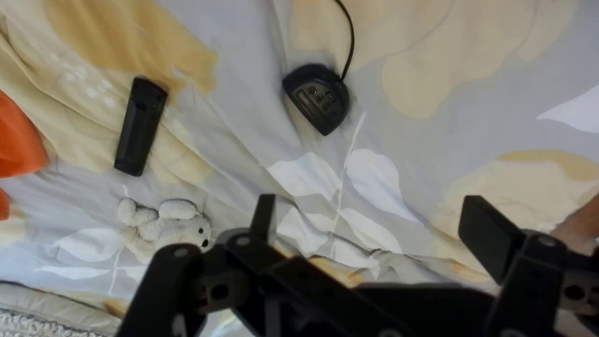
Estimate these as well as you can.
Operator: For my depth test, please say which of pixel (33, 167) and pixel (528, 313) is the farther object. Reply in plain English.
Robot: Pixel (33, 167) is farther.
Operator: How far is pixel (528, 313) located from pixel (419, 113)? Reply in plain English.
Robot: Approximately 45.9 cm.
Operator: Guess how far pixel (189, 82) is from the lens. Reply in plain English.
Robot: It's 49.9 cm away.
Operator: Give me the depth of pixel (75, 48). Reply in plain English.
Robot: Looks like 45.7 cm.
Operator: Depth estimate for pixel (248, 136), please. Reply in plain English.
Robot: It's roughly 53.4 cm from the lens.
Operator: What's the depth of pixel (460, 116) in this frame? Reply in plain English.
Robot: About 50.2 cm.
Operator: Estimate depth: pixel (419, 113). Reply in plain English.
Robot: Depth: 50.3 cm.
